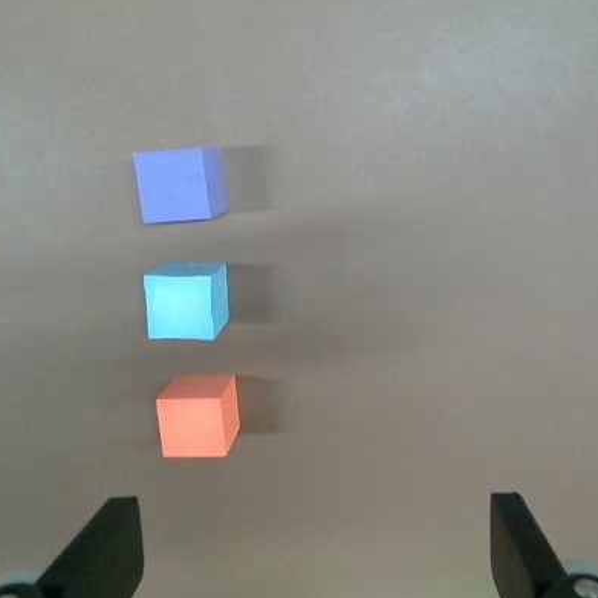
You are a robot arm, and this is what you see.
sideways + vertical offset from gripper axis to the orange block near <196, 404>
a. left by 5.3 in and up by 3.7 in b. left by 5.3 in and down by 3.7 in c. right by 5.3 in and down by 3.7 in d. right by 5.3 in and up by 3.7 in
b
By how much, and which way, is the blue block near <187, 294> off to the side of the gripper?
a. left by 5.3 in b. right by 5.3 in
a
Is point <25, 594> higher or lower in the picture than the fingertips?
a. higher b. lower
b
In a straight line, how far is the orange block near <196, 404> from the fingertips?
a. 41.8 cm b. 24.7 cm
a
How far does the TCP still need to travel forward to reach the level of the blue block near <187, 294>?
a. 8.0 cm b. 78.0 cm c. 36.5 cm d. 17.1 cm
c
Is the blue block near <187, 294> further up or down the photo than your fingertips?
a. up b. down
a
